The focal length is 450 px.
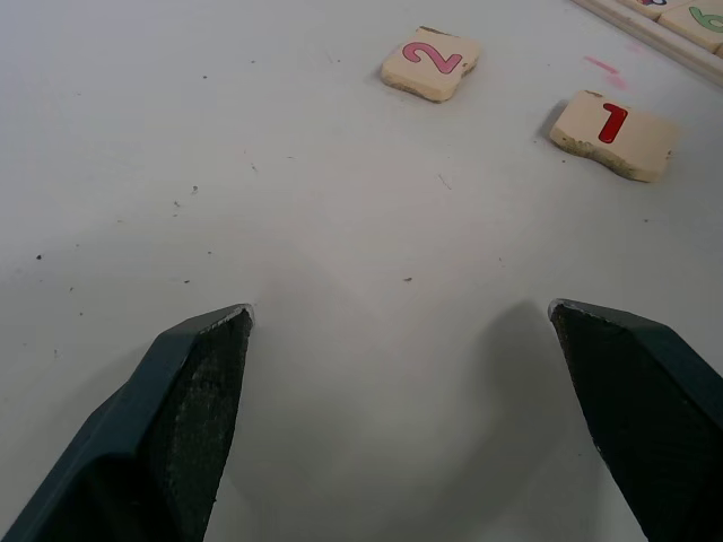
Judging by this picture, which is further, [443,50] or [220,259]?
[443,50]

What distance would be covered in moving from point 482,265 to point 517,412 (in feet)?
0.123

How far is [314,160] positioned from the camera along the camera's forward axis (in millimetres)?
132

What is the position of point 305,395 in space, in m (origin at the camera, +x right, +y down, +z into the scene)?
(-0.012, 0.026, 0.094)

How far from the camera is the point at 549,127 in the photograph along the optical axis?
150mm

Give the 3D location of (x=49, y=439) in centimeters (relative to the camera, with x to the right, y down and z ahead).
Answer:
(-6.1, 3.3, 8.6)

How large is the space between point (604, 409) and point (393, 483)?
0.136 ft

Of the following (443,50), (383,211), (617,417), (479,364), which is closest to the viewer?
(617,417)

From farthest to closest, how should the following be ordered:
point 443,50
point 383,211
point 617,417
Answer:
point 443,50 → point 383,211 → point 617,417

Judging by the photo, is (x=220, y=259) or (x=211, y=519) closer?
(x=211, y=519)

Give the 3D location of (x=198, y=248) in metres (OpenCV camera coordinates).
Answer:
(-0.042, -0.006, 0.113)

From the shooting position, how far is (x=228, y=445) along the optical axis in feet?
0.282

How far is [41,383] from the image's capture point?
0.092m

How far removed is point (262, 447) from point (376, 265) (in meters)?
0.050

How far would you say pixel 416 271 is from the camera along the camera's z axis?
0.370 feet

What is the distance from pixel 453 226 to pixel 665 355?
0.063 meters

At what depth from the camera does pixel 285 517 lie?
0.081m

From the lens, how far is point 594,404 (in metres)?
0.084

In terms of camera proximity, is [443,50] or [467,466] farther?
[443,50]

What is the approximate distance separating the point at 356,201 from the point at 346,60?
6.9cm

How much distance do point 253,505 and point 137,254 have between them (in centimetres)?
6.6

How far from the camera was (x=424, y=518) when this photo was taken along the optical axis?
83 mm

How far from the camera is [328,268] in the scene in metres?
0.112
